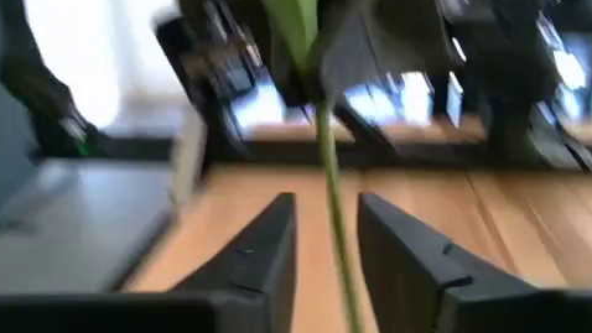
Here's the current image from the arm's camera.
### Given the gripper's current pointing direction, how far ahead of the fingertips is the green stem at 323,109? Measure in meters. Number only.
0.028

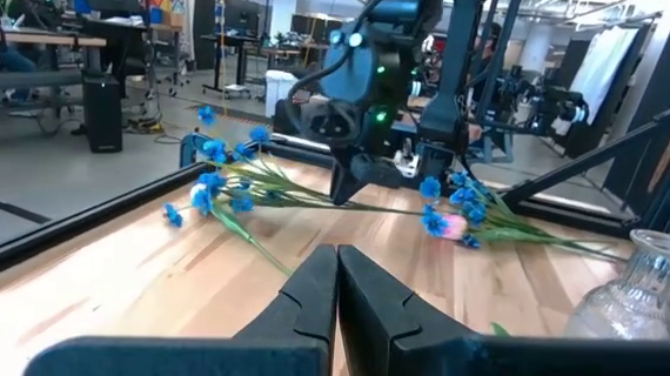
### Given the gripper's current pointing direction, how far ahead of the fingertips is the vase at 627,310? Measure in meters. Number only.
0.144

